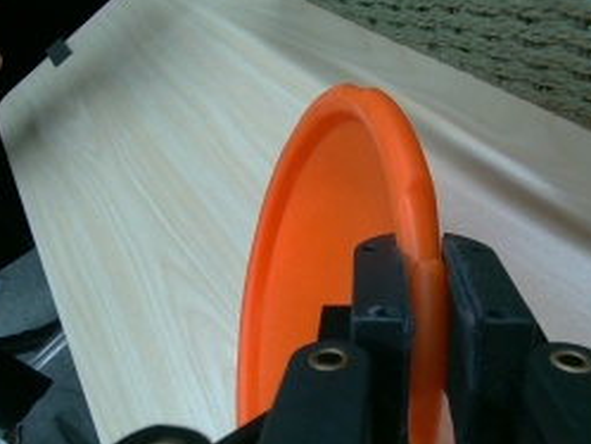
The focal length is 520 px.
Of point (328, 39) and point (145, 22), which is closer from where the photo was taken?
point (328, 39)

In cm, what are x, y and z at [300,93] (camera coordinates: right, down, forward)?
(0.4, -7.6, 31.1)

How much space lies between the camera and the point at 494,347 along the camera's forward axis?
70mm

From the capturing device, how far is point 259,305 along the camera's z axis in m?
0.23

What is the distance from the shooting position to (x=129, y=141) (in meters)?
0.39

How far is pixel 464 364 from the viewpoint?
0.07m

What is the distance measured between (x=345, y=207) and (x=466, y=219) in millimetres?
53

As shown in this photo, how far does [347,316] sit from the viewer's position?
0.291 feet

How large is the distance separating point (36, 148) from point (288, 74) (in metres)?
0.25

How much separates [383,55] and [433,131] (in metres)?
0.07

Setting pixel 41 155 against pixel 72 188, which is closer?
pixel 72 188

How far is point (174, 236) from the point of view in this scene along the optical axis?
303 mm

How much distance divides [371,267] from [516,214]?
0.13 m

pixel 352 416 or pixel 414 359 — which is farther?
pixel 414 359

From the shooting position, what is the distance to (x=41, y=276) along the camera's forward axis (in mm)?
1664

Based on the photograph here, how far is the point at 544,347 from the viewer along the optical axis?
67mm

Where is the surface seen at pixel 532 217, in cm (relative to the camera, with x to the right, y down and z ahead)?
(9.3, -0.2, 19.1)

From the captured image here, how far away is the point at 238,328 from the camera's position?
0.796ft

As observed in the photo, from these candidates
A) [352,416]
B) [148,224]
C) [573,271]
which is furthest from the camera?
[148,224]

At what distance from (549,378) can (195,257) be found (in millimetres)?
238

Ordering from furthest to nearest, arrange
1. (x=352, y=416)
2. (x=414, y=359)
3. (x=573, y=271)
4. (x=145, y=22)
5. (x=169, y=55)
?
(x=145, y=22) → (x=169, y=55) → (x=573, y=271) → (x=414, y=359) → (x=352, y=416)

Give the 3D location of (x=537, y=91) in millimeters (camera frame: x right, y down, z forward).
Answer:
(102, -55, 206)

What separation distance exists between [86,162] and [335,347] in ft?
1.21
